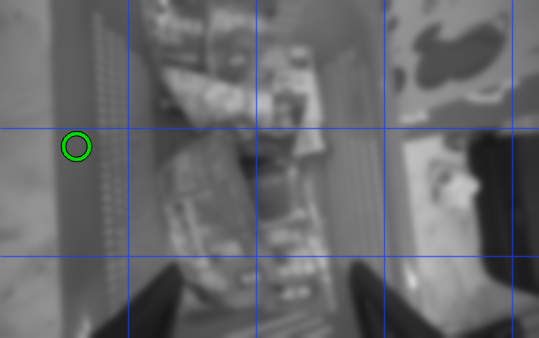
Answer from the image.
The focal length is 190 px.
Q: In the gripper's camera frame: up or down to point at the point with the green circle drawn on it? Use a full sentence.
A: Judging by the wrist camera, the tool tip reaches alignment with the point with the green circle drawn on it by moving up.
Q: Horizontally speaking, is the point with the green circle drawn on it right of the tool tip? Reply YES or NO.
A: NO.
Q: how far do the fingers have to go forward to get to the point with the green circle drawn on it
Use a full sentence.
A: Along where the gripper points, the separation between its tips and the point with the green circle drawn on it is 4.7cm.
